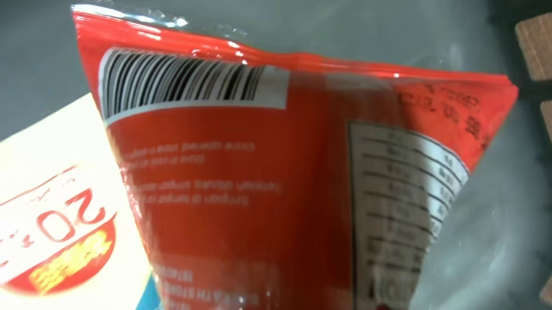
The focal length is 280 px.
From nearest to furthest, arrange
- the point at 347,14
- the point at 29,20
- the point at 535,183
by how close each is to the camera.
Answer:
1. the point at 29,20
2. the point at 347,14
3. the point at 535,183

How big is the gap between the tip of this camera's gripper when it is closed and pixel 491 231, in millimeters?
124

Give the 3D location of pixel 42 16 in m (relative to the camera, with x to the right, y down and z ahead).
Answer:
(-0.074, -0.044, 0.088)

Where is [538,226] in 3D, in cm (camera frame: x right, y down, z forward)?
(13.3, 3.6, 14.1)

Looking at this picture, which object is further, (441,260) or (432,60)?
(441,260)

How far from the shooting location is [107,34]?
3.62 inches

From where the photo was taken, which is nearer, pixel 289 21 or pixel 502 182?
pixel 289 21

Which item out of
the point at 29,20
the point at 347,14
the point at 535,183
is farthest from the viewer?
the point at 535,183

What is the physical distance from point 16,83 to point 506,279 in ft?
0.751

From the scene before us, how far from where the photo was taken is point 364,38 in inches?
4.50

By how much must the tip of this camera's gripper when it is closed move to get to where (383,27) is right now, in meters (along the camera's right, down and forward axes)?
(0.045, -0.087, 0.020)

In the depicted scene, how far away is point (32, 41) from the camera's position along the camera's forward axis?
8.9 cm

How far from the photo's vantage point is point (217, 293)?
2.41 inches

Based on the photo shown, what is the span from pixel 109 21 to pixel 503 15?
0.146 metres

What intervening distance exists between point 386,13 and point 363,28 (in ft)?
0.040

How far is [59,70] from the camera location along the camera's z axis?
9.2cm

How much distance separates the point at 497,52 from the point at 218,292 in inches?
5.51

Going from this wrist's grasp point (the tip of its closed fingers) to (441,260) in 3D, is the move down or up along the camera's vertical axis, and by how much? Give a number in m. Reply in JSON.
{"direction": "down", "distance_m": 0.020}

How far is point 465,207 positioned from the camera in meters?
0.139

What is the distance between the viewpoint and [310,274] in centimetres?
6.2

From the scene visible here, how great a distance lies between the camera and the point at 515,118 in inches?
4.92

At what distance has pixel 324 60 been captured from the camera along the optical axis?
0.111 m

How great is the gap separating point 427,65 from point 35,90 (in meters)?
0.150

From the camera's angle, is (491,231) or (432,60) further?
(491,231)

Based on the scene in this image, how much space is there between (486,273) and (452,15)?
0.428 feet

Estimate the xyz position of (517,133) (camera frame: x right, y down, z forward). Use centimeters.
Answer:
(11.2, -1.0, 12.8)

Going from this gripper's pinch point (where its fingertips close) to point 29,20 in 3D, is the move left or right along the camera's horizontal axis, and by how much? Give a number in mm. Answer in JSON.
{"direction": "left", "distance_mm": 77}
